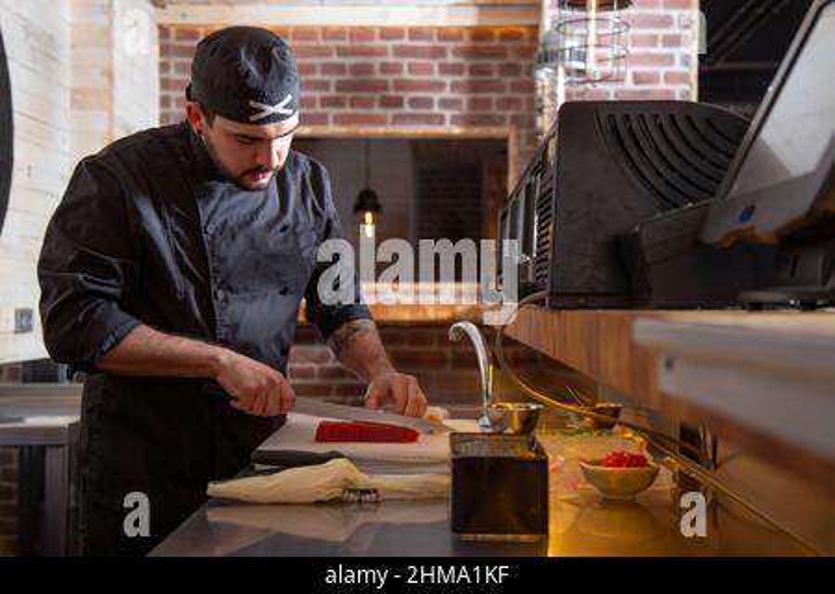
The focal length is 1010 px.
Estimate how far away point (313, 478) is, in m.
1.58
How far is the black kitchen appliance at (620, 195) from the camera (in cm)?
140.6
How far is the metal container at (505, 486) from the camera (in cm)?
133.1
